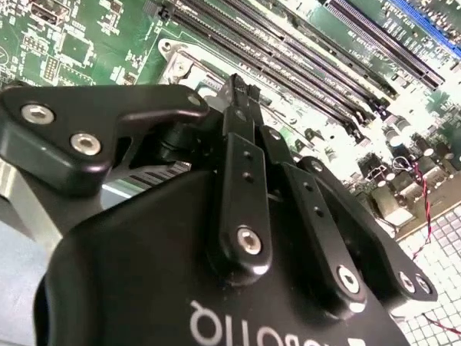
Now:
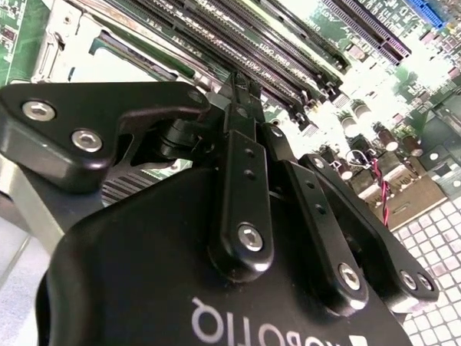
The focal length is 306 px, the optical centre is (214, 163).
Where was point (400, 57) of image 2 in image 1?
[436, 85]
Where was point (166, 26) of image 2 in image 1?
[256, 69]
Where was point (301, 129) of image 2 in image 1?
[357, 142]
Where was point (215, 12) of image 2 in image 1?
[292, 57]
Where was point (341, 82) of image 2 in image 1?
[389, 104]
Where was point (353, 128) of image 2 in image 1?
[396, 139]
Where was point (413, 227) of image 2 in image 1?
[450, 216]
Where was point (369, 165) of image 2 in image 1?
[410, 168]
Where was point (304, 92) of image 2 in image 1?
[358, 113]
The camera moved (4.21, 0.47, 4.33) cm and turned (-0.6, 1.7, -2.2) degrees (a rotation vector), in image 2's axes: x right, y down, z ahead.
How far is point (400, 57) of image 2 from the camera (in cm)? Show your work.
Same point in image 1: (436, 85)
Lens distortion: small
With the camera's turn undone = (436, 85) rotated by (0.6, -1.7, 2.2) degrees = (426, 92)
Disparity in y = 92 - 57 = 35 px
Pixels from centre = 92 - 163 = -71 px
Depth = (focal length × move down - pixels from centre × move ahead) / disparity = (306 × 0.47 - (-71) × 4.33) / 35 = (143.82 - (-307.43)) / 35 = 451.25 / 35 = 12.9 cm
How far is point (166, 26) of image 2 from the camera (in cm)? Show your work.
Same point in image 1: (256, 69)
Lens distortion: small
With the camera's turn undone = (256, 69) rotated by (0.6, -1.7, 2.2) degrees = (251, 67)
Disparity in x = 251 - 166 = 85 px
Pixels from centre = 251 - 214 = 37 px
Depth = (focal length × move right - pixels from centre × move ahead) / disparity = (306 × 4.21 - 37 × 4.33) / 85 = (1288.26 - 160.21) / 85 = 1128.05 / 85 = 13.3 cm
